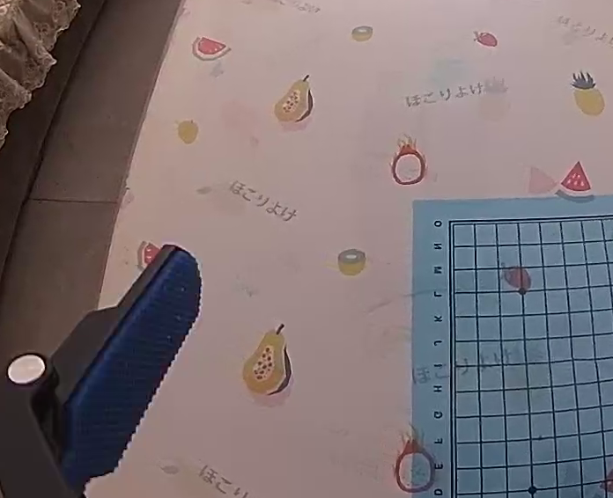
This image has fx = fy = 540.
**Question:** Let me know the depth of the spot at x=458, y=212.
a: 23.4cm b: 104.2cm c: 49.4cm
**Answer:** c

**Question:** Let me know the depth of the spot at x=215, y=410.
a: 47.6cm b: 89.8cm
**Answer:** a

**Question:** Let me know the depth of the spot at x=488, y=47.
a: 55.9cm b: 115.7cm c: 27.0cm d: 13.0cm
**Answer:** a

